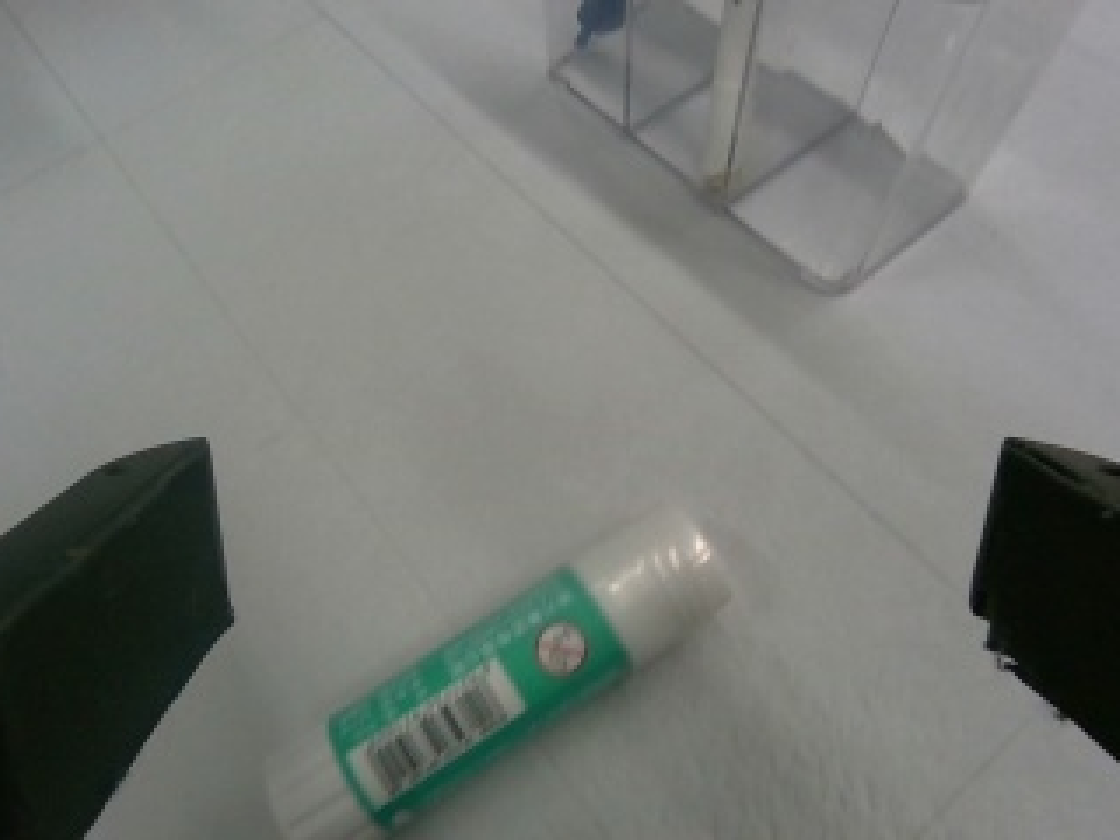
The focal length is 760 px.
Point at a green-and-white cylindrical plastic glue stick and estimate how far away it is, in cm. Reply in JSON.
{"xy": [624, 603], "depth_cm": 15.1}
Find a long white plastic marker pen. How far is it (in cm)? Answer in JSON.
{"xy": [726, 61], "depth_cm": 18.3}
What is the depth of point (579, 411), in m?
0.198
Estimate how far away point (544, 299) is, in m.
0.215
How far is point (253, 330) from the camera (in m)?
0.220
